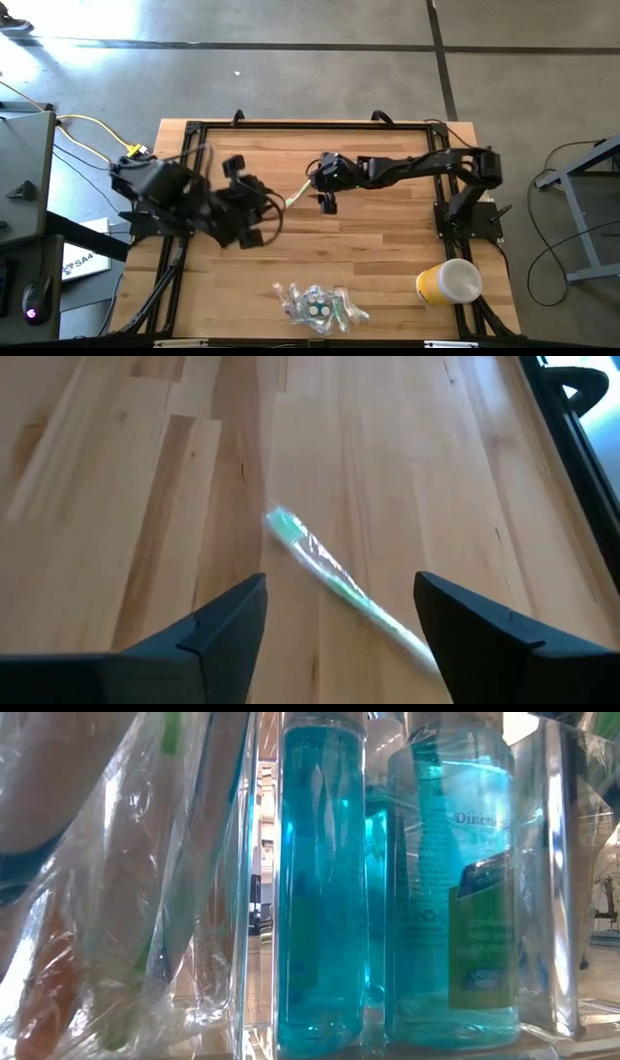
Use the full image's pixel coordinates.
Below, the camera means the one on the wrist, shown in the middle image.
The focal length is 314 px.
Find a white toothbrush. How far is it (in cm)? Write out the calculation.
Position in the image: (330, 573)
Edges: (270, 511), (438, 679)
Size in the image = √((438 − 270)² + (679 − 511)²) = 238 px
Real size ≈ 17.6 cm
Distance from the camera = focal length × real size ÷ size in the image = 314 × 17.6 ÷ 238 = 23.2 cm
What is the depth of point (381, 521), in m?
0.268
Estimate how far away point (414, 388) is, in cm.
35.5
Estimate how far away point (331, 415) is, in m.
0.313
